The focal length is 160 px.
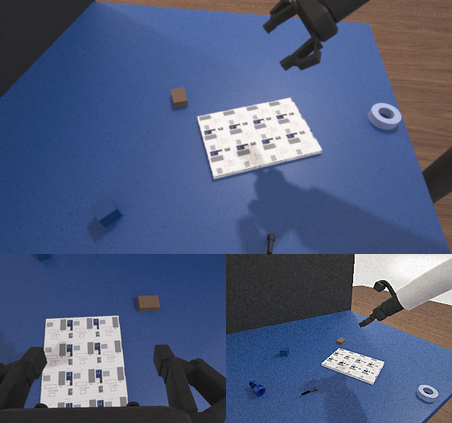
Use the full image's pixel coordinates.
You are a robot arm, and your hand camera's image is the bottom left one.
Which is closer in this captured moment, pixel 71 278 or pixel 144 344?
pixel 144 344

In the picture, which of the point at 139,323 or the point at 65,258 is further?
the point at 65,258

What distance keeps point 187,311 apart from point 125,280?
158 mm

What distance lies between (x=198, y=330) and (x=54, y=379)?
31.0 centimetres

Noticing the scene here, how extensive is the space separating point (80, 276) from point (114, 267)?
0.087 metres

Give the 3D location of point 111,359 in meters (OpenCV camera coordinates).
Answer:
(-0.002, 0.040, 0.300)

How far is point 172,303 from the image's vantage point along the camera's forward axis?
366 mm

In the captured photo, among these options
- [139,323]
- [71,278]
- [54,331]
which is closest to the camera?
[54,331]

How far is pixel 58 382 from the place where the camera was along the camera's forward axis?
279 millimetres

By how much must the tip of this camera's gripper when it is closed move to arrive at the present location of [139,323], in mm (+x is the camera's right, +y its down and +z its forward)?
(66, -45, 222)

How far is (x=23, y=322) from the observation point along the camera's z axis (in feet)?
1.069

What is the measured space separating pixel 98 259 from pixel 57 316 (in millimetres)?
184

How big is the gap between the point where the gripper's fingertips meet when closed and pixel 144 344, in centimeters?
21.9

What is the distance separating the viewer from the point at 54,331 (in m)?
0.313

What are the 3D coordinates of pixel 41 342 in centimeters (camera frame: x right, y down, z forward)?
(-13.9, 0.7, 31.4)

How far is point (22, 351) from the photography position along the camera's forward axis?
0.999 feet

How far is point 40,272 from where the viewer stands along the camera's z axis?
37.3 centimetres

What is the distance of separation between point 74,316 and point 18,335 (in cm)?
11.6

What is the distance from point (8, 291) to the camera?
1.146 feet

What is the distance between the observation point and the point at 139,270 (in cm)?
39.5

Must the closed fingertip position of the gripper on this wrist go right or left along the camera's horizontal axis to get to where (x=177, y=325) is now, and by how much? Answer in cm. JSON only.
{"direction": "right", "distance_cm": 14.9}

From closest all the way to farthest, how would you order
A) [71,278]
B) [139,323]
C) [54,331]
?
[54,331] → [139,323] → [71,278]

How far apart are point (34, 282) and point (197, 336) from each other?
380 millimetres

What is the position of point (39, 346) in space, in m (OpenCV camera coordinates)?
(-0.143, 0.015, 0.310)

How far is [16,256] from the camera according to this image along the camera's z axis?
385 millimetres

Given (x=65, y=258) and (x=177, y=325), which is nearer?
(x=177, y=325)
